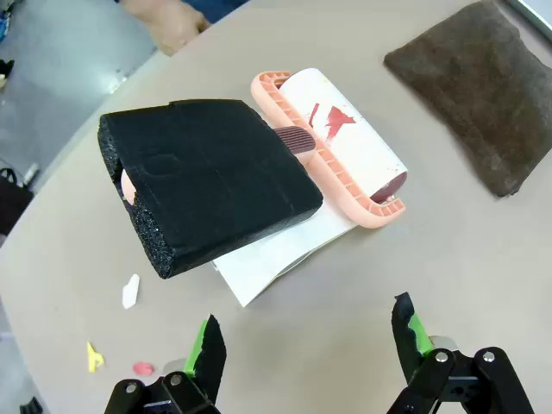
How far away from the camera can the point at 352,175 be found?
0.626 ft

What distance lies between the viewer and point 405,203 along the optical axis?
0.23 meters

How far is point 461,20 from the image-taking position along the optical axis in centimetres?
24.0

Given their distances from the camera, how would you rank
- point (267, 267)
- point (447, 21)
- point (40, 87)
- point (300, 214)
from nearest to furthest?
point (300, 214), point (267, 267), point (447, 21), point (40, 87)

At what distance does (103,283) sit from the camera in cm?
27.3

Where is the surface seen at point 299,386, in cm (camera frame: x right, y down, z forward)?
(1.9, 14.1, 22.4)

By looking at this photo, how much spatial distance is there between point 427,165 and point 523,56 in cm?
17.5

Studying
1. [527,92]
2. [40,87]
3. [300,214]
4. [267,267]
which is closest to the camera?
[300,214]

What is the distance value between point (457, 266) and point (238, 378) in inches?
7.88

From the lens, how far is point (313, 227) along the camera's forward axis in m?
0.17

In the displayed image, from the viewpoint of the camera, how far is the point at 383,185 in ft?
0.61

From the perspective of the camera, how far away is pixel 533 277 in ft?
0.66

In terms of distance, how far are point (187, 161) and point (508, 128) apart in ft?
0.86

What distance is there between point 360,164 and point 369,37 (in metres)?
0.16

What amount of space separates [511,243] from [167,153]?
26.3 cm

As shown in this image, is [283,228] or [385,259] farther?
[385,259]

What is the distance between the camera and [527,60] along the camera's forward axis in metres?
0.21

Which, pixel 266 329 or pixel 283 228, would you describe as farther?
pixel 266 329

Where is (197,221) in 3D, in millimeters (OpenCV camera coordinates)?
(-29, 4, 115)

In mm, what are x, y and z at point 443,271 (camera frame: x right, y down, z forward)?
(132, 47, 219)

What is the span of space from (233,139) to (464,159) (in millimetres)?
198

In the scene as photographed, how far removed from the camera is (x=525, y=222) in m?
0.21

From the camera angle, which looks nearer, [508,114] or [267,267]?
[267,267]
